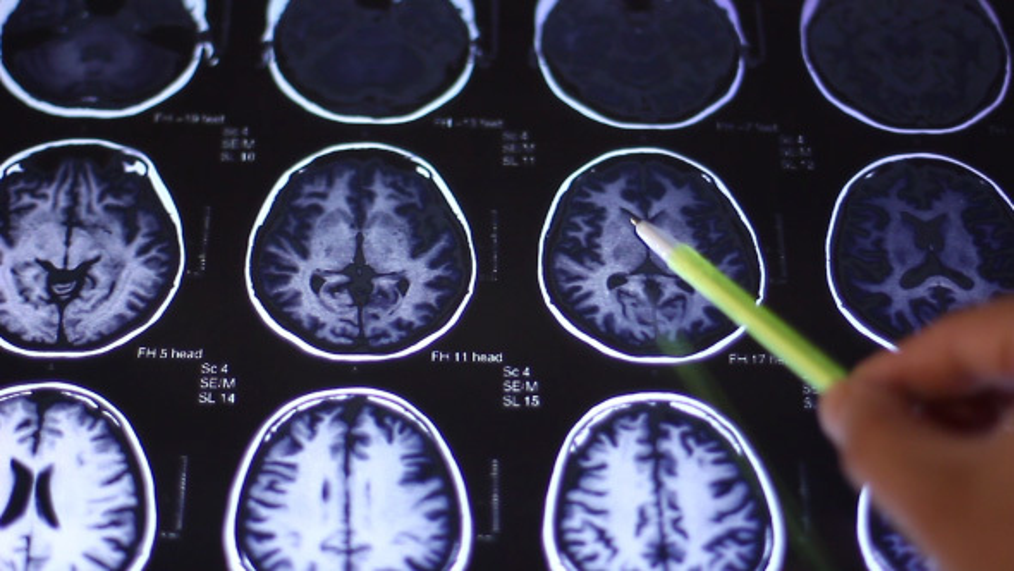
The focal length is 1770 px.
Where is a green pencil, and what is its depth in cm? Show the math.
Position in the image: (743, 308)
Opposite edges: (631, 219), (836, 380)
Span in pixels = √((836 − 631)² + (380 − 219)²) = 261 px
Physical span ≈ 6.5 cm
Depth = focal length × physical span / span in pixels = 1770 × 6.5 / 261 = 44.1 cm
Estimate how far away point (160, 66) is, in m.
0.656
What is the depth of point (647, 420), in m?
0.606
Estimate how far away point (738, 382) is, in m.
0.613
